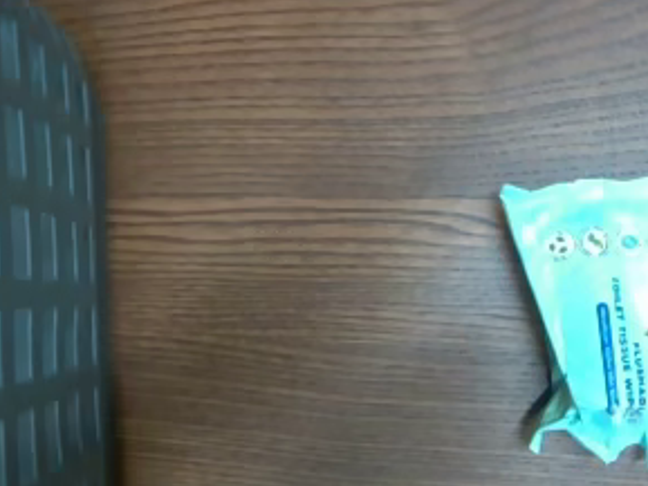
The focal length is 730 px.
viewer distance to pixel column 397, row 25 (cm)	36.4
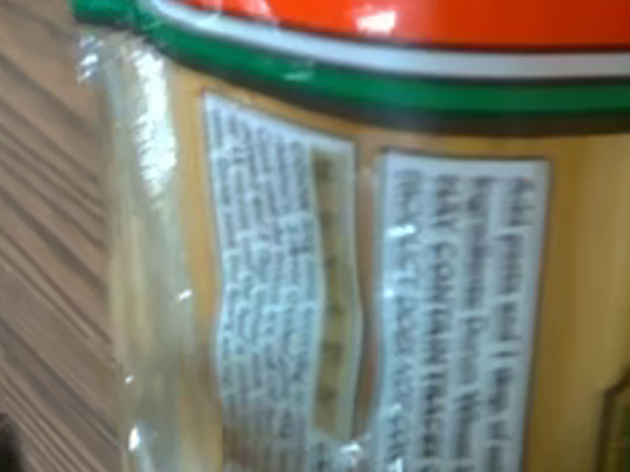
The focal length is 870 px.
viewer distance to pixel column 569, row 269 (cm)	6.3
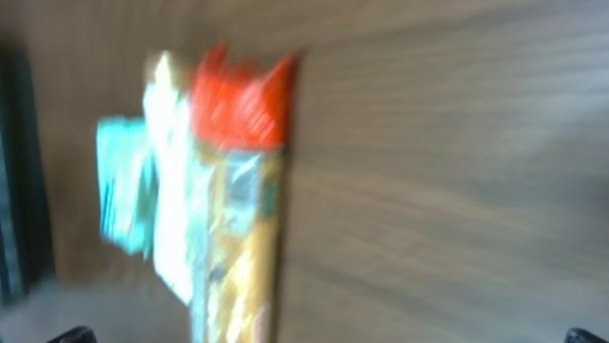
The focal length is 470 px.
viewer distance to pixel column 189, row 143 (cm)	35.8
